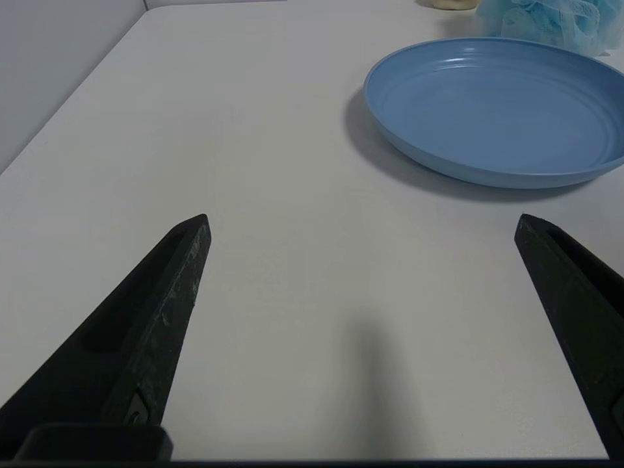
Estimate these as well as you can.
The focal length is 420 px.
Would the pouf @ (553, 23) be more than 200 millimeters from the camera in this shot? True or false?
True.
Tell me the distance from the viewpoint to the blue plate @ (511, 110). Use mm. Reply in plain English.
The camera's distance to the blue plate @ (511, 110) comes out to 326 millimeters.
Compare the spot at (576, 51) with the spot at (329, 261): which one is closer to the camera? Reply in plain English.
In the depth comparison of the spot at (576, 51) and the spot at (329, 261), the closer one is the spot at (329, 261).
